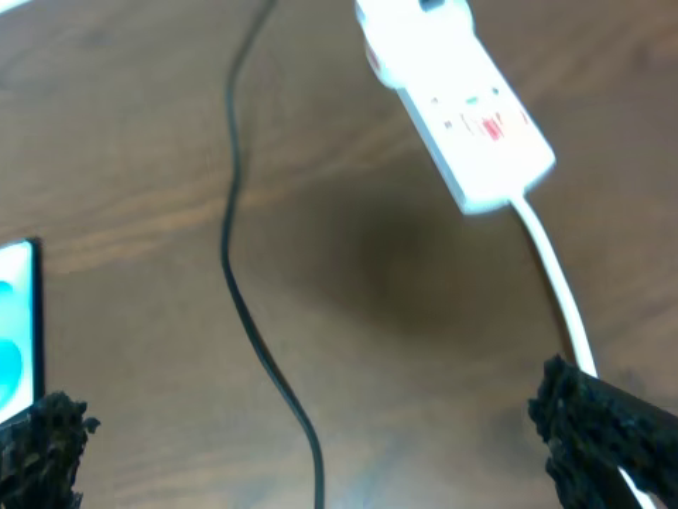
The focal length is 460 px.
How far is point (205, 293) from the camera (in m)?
0.326
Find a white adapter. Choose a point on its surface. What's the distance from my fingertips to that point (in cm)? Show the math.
Where the fingertips would meet: at (290, 421), depth ≈ 9.5 cm
White adapter: at (431, 62), depth ≈ 30.3 cm
Forward = object depth − fingertip depth = 30.3 − 9.5 = 20.8 cm
Right of the fingertips ≈ 9.4 cm
Down from the fingertips ≈ -16.1 cm
Total distance = √(forward² + right² + down²) = √(20.8² + 9.4² + (-16.1)²) = 27.9 cm
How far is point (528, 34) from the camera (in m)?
0.347
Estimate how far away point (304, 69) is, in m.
0.380
